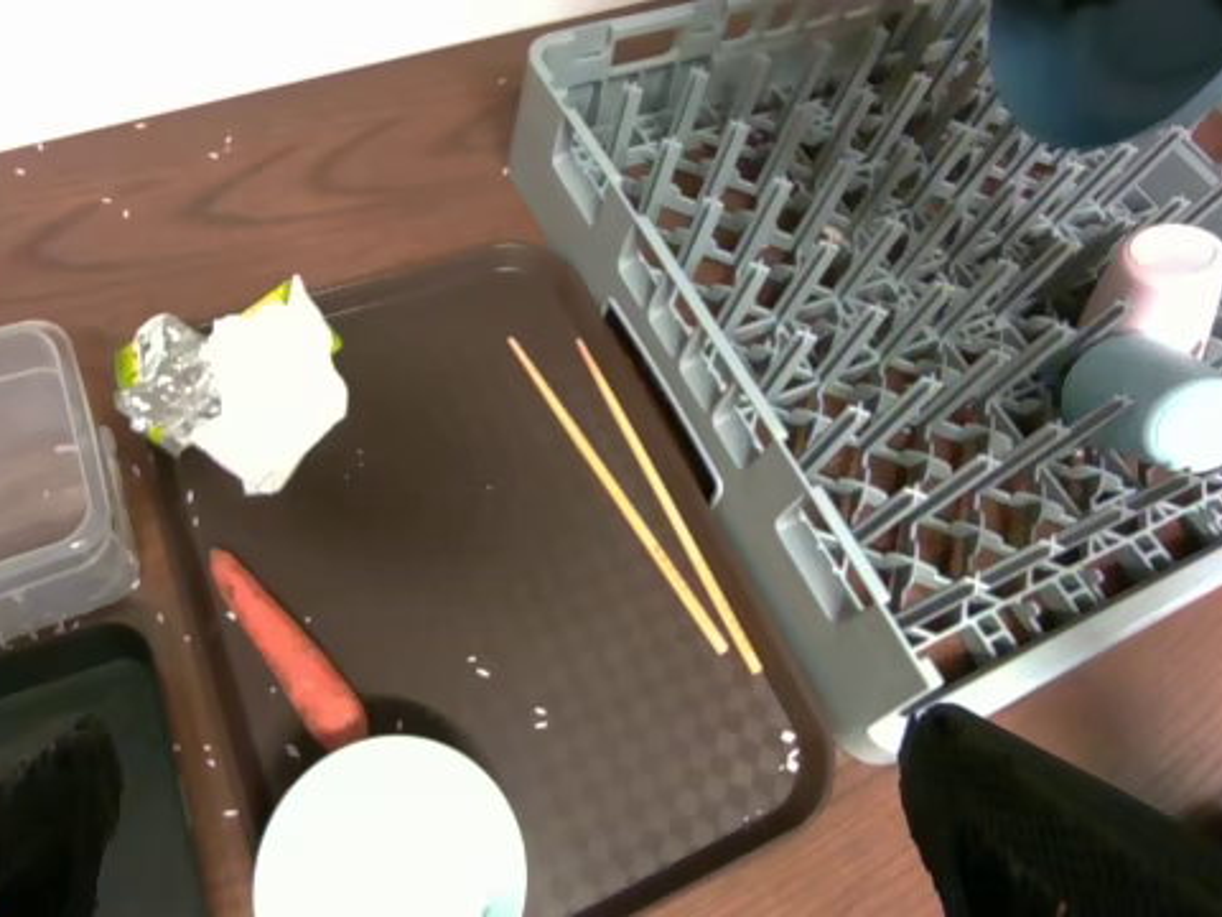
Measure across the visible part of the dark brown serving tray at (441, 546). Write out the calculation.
Physical size ≈ 29.6 cm
Edge pixels: (229, 725), (698, 490)
Size in pixels = √((698 − 229)² + (725 − 490)²) = 525 px
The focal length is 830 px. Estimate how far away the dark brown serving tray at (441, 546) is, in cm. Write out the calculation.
Distance from the camera = focal length × physical size ÷ size in pixels = 830 × 29.6 ÷ 525 = 46.8 cm
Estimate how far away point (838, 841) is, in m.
0.435
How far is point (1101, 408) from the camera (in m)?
0.485
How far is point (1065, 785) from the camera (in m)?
0.071
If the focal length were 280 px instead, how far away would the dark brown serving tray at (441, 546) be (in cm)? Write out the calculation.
Distance from the camera = focal length × physical size ÷ size in pixels = 280 × 29.6 ÷ 525 = 15.8 cm
